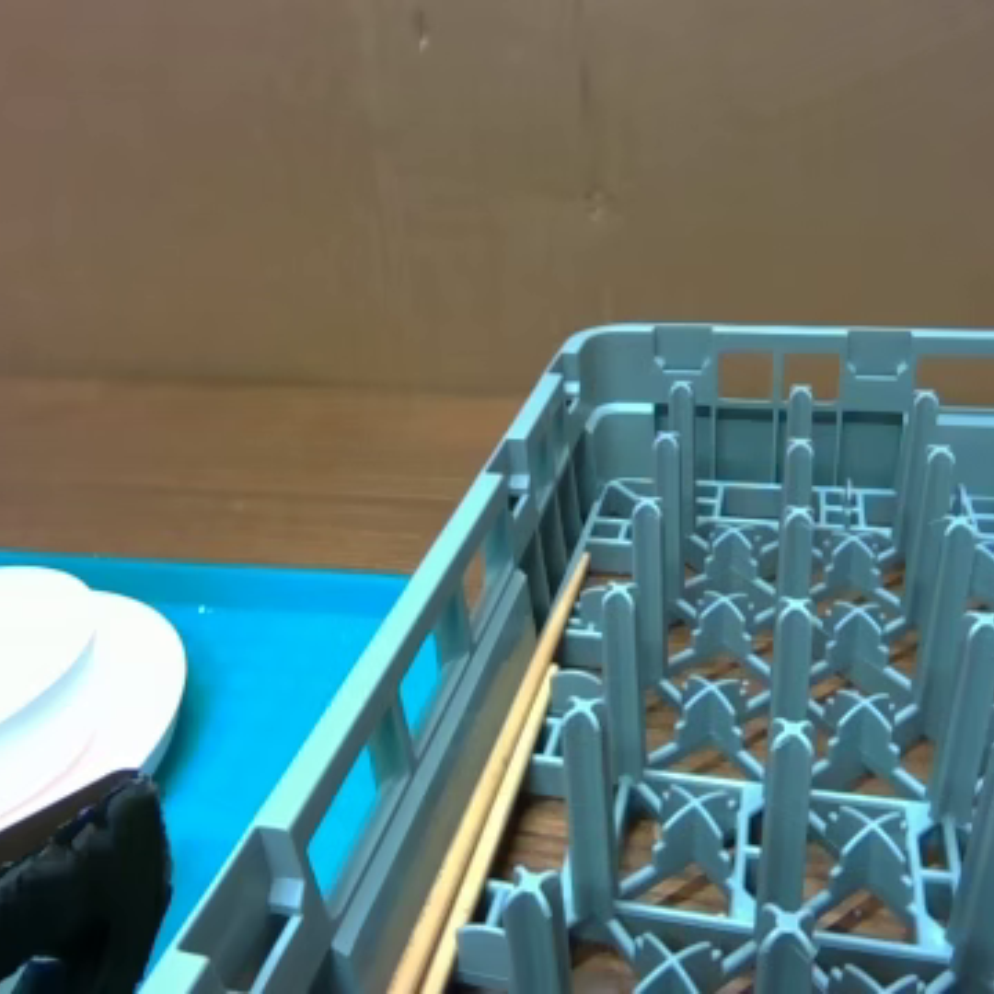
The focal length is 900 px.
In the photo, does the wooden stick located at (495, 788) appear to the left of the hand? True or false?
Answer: True
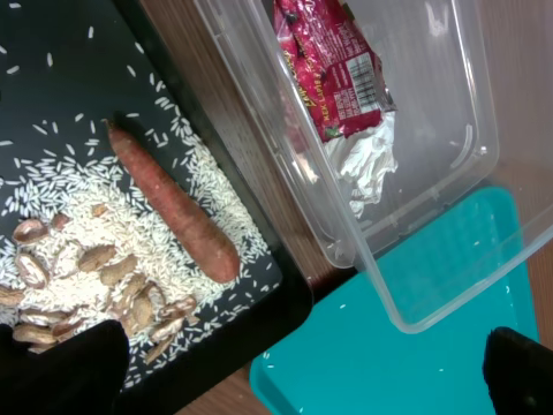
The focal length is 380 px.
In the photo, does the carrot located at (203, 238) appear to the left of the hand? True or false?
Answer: True
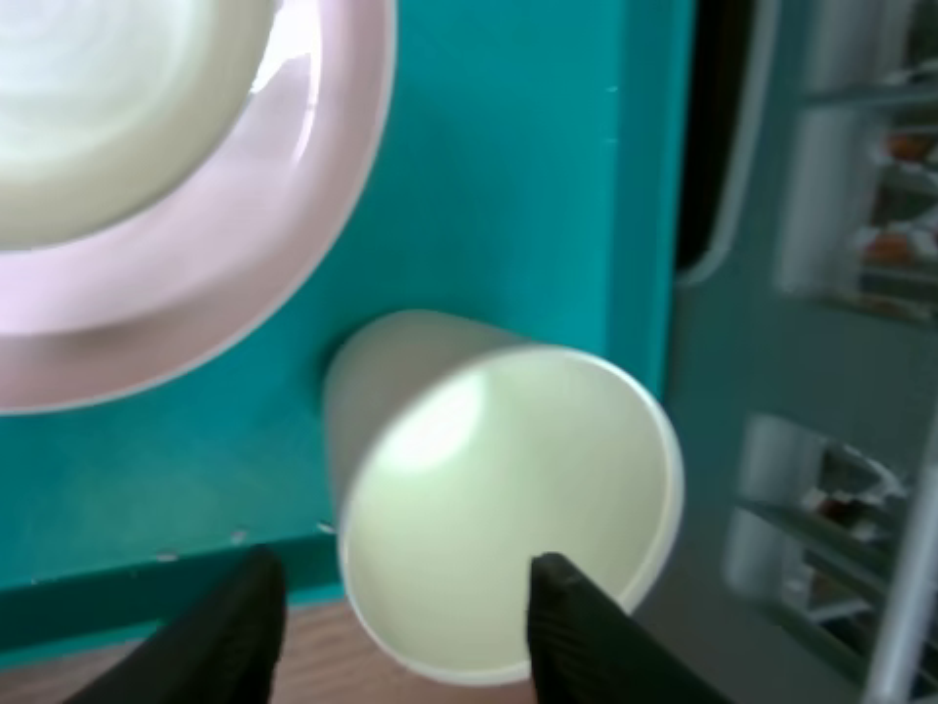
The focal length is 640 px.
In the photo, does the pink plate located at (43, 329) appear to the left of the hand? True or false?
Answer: True
